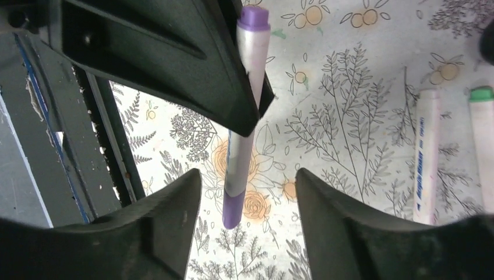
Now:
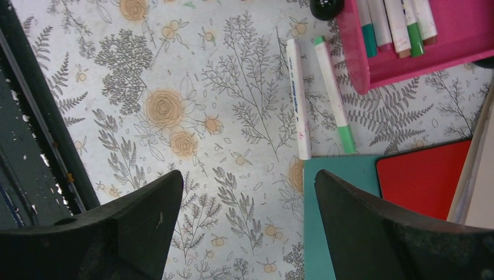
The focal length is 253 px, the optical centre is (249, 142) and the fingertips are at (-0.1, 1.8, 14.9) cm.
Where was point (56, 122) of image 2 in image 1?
[128, 154]
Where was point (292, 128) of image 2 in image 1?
[407, 213]
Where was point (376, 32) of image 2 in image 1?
out of view
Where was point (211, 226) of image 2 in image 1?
out of view
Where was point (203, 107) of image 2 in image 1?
[282, 166]
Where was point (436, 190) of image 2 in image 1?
out of view
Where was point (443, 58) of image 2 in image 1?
out of view
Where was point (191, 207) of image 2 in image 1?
[256, 275]
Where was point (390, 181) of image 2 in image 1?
out of view
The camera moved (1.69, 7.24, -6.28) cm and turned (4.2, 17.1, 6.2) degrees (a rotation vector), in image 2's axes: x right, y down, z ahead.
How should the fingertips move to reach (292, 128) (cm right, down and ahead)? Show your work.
Match in image 1: (407, 213)
Lens distortion: small
With the camera's turn undone = (407, 213) rotated by (-4.2, -17.1, -6.2) degrees = (325, 211)
Shift in y = 211 - 128 = 83 px
Pixels from centre = 211 - 142 = 69 px
Depth = (focal length * move down - pixels from centre * move ahead) / shift = (253 * 7.24 - 69 * (-6.28)) / 83 = (1831.72 - (-433.32)) / 83 = 2265.04 / 83 = 27.3 cm
Right of the camera = (x - centre x) * depth / focal length = (292 - 249) * 27.3 / 253 = 4.6 cm
Down from the camera = (y - centre y) * depth / focal length = (128 - 142) * 27.3 / 253 = -1.5 cm
From the fingertips = (right, down, depth) - fingertips = (4.6, -1.5, 27.3) - (-0.1, 1.8, 14.9) = (4.7, -3.3, 12.4) cm
Would the fingertips close on that exact spot? no
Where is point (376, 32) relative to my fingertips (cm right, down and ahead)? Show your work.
Match in image 1: out of view, so can't triangulate
Depth ≈ 23.9 cm
Right of the camera ≈ 12.2 cm
Down from the camera ≈ -10.5 cm
From the fingertips = (right, down, depth) - fingertips = (12.2, -10.5, 23.9) - (-0.1, 1.8, 14.9) = (12.3, -12.3, 9.0) cm
Would the fingertips close on that exact spot? no
